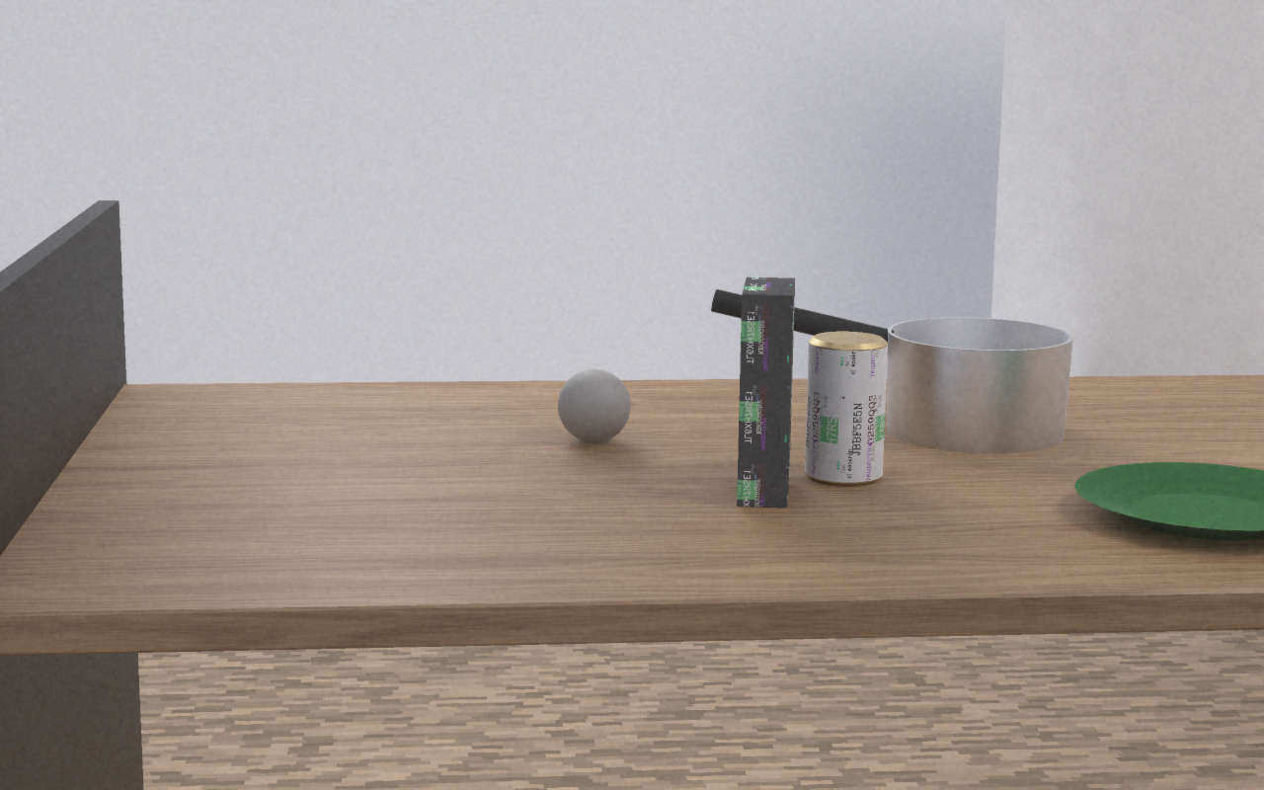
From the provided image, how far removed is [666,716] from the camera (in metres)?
3.622

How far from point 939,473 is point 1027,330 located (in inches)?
10.16

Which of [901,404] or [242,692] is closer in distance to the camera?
[901,404]

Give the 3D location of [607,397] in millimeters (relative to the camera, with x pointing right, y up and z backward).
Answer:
(-22, -2, -1809)

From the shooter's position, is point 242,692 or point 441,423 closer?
point 441,423

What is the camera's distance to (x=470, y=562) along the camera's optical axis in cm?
147.2

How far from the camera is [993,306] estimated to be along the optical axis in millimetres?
6990

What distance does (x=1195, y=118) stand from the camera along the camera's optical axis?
587.1 cm

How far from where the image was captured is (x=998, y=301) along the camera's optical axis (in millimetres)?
6958

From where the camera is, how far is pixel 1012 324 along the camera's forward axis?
1946 mm

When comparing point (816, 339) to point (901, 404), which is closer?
point (816, 339)

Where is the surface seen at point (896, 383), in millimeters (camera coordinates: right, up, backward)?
(243, 10, -1860)

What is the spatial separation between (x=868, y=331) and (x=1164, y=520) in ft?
1.287

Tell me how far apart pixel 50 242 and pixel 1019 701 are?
2.421 m

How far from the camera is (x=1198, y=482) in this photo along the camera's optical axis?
1685 mm

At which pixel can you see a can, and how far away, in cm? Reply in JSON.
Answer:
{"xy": [845, 408], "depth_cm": 167.8}

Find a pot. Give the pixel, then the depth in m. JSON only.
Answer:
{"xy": [963, 380], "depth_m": 1.806}

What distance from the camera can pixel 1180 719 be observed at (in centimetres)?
363.7

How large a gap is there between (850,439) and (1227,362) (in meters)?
4.396
